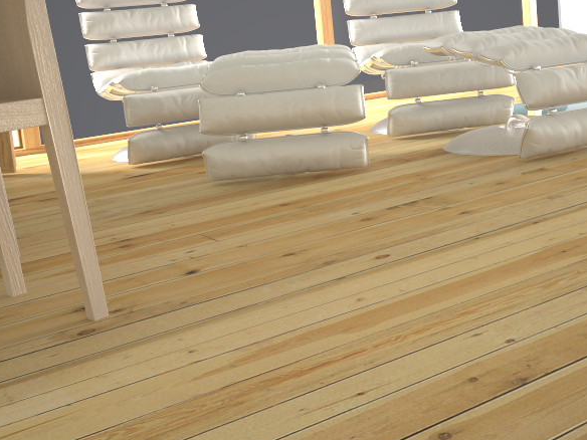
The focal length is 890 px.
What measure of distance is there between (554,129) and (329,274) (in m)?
1.35

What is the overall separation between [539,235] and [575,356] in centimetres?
72

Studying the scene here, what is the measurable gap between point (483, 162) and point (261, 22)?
2.49 m

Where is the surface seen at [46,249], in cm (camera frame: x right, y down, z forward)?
(-65, 8, 239)

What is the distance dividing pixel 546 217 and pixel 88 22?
8.69 ft

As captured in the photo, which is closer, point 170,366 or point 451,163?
point 170,366

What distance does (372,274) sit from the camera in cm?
186

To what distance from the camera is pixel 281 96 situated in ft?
9.85

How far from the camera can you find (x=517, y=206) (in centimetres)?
233

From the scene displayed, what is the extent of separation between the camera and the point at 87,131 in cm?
467

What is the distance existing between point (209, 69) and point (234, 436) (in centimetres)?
222

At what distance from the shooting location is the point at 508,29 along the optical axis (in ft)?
11.0

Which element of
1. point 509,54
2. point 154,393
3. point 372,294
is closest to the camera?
point 154,393

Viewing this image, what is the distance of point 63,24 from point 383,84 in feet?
7.00

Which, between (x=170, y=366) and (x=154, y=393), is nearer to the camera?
(x=154, y=393)

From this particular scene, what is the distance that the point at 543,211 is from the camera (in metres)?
2.24

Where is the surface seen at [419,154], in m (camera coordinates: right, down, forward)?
(0.47, -0.25, 3.32)

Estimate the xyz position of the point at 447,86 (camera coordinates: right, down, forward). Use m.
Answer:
(0.65, -0.56, 3.67)

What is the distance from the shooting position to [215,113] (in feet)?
9.84

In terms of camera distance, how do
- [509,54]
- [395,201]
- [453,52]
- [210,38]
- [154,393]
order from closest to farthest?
[154,393] < [395,201] < [509,54] < [453,52] < [210,38]

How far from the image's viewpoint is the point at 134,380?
144 cm

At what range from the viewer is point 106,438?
1.24 m

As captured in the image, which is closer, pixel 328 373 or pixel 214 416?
pixel 214 416
